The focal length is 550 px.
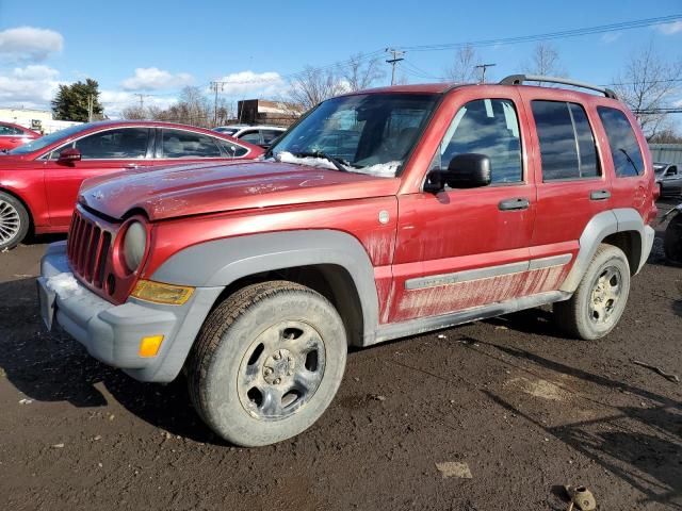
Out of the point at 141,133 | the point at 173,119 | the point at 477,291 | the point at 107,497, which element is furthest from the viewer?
the point at 173,119

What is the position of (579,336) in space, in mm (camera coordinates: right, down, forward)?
(2028, 694, 4645)

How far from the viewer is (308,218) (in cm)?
279

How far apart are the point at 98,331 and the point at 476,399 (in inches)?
91.4

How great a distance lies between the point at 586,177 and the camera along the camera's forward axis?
4.14 metres

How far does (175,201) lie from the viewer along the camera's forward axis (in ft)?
8.42

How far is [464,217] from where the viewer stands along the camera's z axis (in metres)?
3.34

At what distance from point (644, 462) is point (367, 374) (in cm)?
172

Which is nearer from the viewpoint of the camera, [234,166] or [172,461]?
[172,461]

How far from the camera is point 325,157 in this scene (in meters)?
3.56

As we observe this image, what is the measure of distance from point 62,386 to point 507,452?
268 centimetres

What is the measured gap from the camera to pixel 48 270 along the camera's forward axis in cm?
320

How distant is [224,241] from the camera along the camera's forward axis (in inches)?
100

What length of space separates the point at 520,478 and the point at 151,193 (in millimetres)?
2348

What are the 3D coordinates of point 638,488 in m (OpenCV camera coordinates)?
(1.47, 1.15, 2.68)

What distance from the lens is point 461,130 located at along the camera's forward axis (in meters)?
3.48

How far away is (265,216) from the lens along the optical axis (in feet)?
8.75

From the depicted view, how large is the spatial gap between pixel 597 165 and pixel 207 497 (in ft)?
11.9

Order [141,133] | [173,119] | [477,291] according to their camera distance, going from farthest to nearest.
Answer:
1. [173,119]
2. [141,133]
3. [477,291]

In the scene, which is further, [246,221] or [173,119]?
[173,119]

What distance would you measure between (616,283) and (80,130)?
21.1 ft

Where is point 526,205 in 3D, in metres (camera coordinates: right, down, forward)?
(1.25, -0.33, 3.67)

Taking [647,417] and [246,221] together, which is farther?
[647,417]
